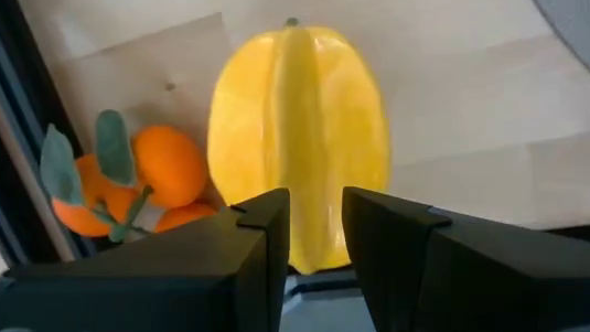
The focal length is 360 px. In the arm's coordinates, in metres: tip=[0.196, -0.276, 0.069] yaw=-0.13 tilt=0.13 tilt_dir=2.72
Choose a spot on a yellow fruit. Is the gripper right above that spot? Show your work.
Yellow fruit: at (300, 136)
Spot straight below the gripper: (311, 188)
Gap right in the image ≈ -0.004 m
Gap up in the image ≈ 0.017 m
Image right, in the arm's axes = (cos(yaw), sin(yaw)) = (cos(-0.13), sin(-0.13)) = (0.992, -0.130)
Image up, in the arm's axes = (-sin(yaw), cos(yaw)) = (0.130, 0.992)
Move = gap right × image right + gap up × image up = -0.004 × (0.992, -0.130) + 0.017 × (0.130, 0.992) = (-0.002, 0.017) m
Target = tip + move = (0.196, -0.276) + (-0.002, 0.017) = (0.194, -0.259) m
Distance to move = √((-0.002)² + 0.017²) = 0.017 m
Lined up (within 0.02 m)? 0.017 < 0.02, so yes
